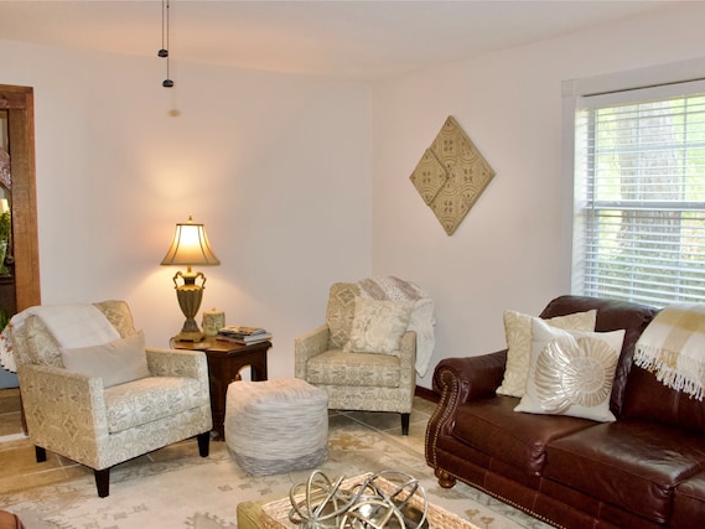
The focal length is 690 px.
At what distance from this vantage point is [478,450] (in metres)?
3.21

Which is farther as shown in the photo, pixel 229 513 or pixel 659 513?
pixel 229 513

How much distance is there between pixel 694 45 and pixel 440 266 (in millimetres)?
2215

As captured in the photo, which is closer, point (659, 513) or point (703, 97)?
point (659, 513)

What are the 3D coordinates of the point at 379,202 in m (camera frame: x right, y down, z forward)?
(0.22, -0.50, 5.54)

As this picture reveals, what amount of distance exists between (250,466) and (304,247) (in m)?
2.12

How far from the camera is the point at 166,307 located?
4.83 metres

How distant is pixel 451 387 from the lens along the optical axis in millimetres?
3424

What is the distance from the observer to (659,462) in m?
2.60

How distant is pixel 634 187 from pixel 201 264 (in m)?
2.70

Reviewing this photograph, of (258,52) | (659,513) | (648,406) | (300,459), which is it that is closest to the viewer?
(659,513)

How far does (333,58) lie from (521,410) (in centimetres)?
269

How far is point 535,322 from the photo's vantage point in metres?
3.39

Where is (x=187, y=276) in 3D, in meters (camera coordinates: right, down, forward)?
(-1.09, 0.08, 4.56)

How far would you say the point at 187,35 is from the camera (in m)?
4.01

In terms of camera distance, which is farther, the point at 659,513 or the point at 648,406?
the point at 648,406

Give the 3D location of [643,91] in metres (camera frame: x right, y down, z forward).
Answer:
(1.56, -0.93, 3.65)

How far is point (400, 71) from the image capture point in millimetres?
5058

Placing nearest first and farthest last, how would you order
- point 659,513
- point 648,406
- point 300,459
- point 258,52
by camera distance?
point 659,513, point 648,406, point 300,459, point 258,52

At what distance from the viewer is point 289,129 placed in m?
5.22

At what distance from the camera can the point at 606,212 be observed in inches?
157

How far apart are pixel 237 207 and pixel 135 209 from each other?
73 centimetres

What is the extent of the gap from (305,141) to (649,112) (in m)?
2.55
